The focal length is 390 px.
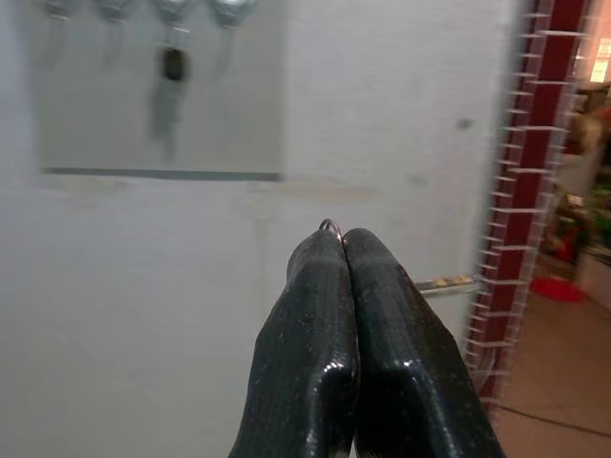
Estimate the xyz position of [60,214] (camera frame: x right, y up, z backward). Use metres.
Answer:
(-0.313, 0.014, -0.513)

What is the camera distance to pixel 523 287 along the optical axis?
0.539 m

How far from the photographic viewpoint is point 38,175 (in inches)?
19.51

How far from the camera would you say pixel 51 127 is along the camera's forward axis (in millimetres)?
475

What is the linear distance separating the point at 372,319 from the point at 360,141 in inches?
17.69

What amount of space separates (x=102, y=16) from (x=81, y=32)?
0.031 metres

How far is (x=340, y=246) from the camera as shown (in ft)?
0.287

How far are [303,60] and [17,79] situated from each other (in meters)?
0.329

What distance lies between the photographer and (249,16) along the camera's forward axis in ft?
1.440

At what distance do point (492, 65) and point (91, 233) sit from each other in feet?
1.802

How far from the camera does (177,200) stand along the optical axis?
1.671ft

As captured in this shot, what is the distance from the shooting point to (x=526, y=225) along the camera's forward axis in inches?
20.05

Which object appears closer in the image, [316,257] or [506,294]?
[316,257]

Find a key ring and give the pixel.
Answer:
(329, 225)

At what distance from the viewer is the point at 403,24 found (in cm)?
45.2

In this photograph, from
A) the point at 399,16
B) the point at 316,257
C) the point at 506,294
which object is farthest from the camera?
the point at 506,294

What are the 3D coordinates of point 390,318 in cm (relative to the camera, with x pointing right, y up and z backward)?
(1.4, -1.5, -6.3)

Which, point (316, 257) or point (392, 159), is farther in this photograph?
point (392, 159)
